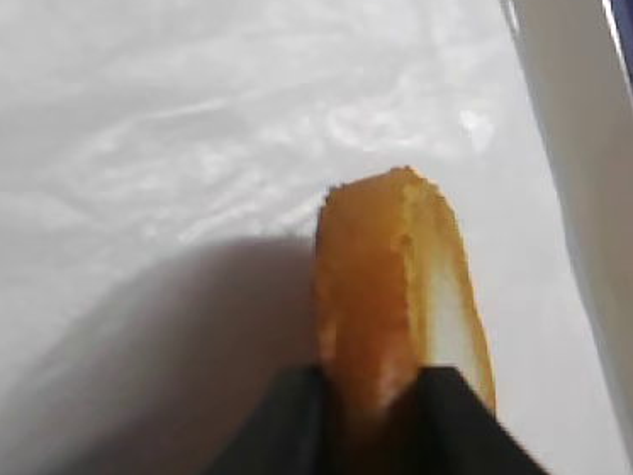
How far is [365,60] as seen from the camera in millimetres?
199

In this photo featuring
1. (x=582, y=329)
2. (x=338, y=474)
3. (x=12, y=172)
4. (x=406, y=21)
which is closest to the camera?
(x=338, y=474)

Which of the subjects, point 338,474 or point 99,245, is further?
point 99,245

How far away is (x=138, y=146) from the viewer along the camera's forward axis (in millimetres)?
167

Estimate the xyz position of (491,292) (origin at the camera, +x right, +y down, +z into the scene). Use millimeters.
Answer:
(45, 14, 212)

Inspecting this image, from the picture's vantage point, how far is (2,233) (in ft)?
0.498

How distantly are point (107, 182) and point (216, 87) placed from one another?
3.2cm

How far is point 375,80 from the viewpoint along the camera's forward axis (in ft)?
0.657

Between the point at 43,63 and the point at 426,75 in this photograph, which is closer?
the point at 43,63

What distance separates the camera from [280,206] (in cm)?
18.3

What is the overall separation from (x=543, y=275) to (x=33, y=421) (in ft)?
0.443

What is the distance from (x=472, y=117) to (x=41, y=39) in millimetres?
108

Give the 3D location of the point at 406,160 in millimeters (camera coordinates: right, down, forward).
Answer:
(22, -19, 202)

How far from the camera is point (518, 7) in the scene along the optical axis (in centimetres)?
22.7

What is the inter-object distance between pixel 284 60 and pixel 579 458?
0.433ft

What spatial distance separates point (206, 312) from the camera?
0.170 metres

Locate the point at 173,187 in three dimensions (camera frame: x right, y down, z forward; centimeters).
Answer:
(-2.9, -1.0, 17.0)

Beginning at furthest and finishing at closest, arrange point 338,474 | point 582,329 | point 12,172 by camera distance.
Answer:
1. point 582,329
2. point 12,172
3. point 338,474

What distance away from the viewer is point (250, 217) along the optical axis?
7.02 inches

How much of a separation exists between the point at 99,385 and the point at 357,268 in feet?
0.214

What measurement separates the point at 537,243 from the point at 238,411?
0.098 m

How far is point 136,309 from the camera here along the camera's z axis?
163 mm

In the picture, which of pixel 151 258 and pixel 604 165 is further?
pixel 604 165
